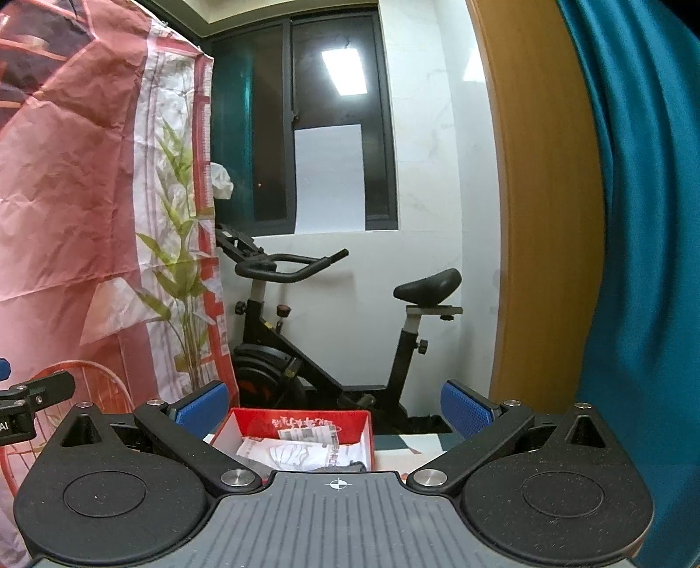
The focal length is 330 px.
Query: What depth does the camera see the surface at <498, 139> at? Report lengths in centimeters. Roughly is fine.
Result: about 67 centimeters
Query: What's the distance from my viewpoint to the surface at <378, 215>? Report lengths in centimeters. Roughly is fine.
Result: about 145 centimeters
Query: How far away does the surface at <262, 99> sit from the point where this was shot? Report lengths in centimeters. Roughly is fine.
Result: about 143 centimeters
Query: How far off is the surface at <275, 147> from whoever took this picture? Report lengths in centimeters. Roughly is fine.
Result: about 148 centimeters
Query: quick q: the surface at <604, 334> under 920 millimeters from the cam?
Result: yes
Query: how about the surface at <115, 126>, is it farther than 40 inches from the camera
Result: no
